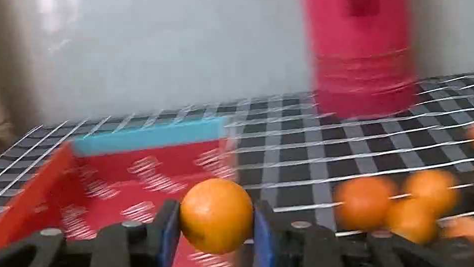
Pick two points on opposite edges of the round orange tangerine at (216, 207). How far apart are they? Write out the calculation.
Real span ≈ 3.0 cm
Opposite edges: (216, 178), (216, 254)
Span in pixels = 254 - 178 = 76 px
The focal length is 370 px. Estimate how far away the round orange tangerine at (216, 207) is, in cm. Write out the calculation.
Depth = focal length · real span / span in pixels = 370 · 3.0 / 76 = 14.6 cm
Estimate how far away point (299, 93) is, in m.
0.55
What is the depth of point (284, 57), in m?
0.56
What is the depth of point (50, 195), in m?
0.31
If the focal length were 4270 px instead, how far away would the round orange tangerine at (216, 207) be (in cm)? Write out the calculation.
Depth = focal length · real span / span in pixels = 4270 · 3.0 / 76 = 168.6 cm
